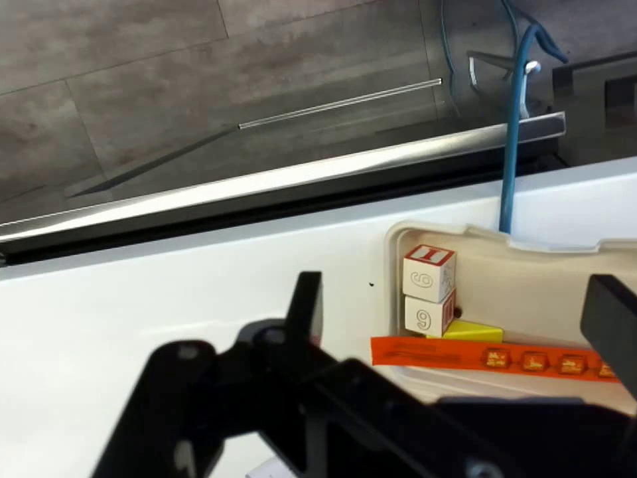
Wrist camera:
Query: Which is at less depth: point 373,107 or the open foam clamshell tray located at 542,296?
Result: The open foam clamshell tray located at 542,296
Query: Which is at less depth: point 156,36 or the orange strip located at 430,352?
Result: The orange strip located at 430,352
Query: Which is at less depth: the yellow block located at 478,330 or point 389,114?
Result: The yellow block located at 478,330
